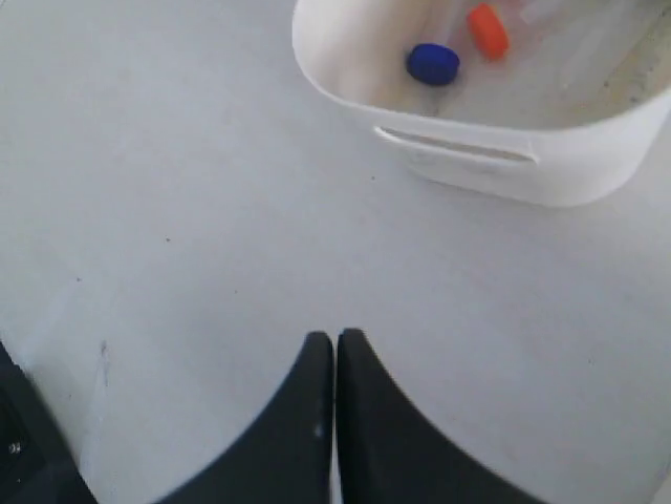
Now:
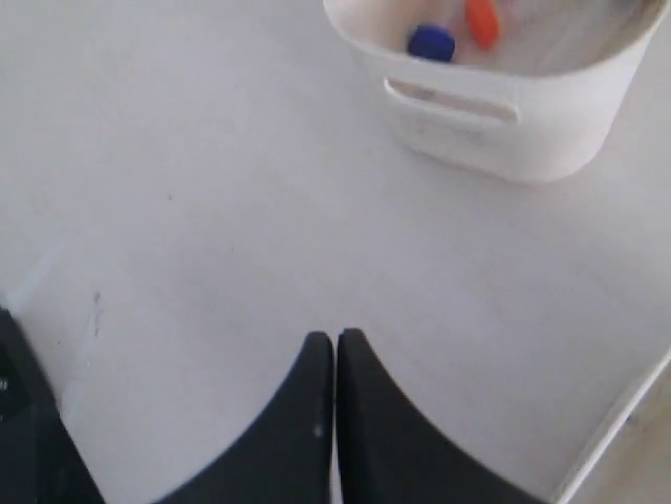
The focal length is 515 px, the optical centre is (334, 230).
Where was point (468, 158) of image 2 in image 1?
[482, 187]
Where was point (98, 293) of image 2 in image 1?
[104, 343]
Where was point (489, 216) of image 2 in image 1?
[511, 249]
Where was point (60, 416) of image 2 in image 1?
[78, 470]
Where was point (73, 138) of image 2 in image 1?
[69, 176]
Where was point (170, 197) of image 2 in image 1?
[169, 237]
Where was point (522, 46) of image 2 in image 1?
[538, 48]
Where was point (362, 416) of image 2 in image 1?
on the gripper
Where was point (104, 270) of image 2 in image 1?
[109, 318]
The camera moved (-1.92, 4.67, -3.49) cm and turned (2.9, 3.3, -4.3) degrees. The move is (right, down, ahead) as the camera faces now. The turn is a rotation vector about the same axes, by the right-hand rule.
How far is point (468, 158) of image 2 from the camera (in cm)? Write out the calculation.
Same point in image 1: (482, 187)
Lens distortion: small
With the camera's turn undone = (482, 187) rotated by (-2.9, -3.3, 4.3) degrees = (452, 223)
Shift in y = 223 - 158 = 65 px
Pixels from centre = 223 - 230 = -7 px
Depth = (focal length · move down - pixels from centre · move ahead) / shift = (515 · 4.67 - (-7) · (-3.49)) / 65 = (2405.05 - 24.43) / 65 = 2380.62 / 65 = 36.6 cm
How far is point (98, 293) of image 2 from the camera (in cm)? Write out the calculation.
Same point in image 1: (104, 343)
Lens distortion: small
With the camera's turn undone = (104, 343) rotated by (-2.9, -3.3, 4.3) degrees = (55, 355)
Shift in y = 355 - 293 = 62 px
Pixels from centre = 355 - 230 = 125 px
Depth = (focal length · move down - pixels from centre · move ahead) / shift = (515 · 4.67 - 125 · (-3.49)) / 62 = (2405.05 - (-436.25)) / 62 = 2841.3 / 62 = 45.8 cm
